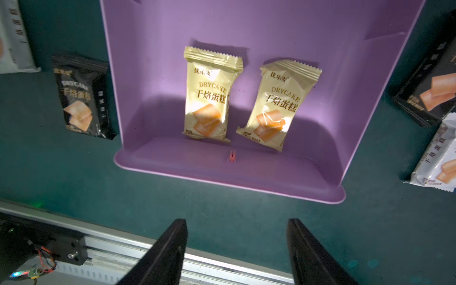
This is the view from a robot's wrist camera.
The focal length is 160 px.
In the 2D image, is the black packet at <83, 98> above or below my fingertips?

Above.

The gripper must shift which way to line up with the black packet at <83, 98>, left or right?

Left.

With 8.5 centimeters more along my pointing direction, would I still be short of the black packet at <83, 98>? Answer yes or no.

Yes.

